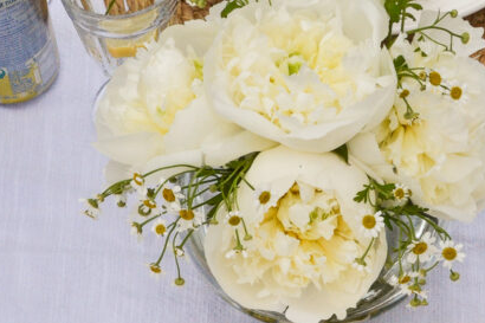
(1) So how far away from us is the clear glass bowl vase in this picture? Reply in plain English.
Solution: About 40.3 inches.
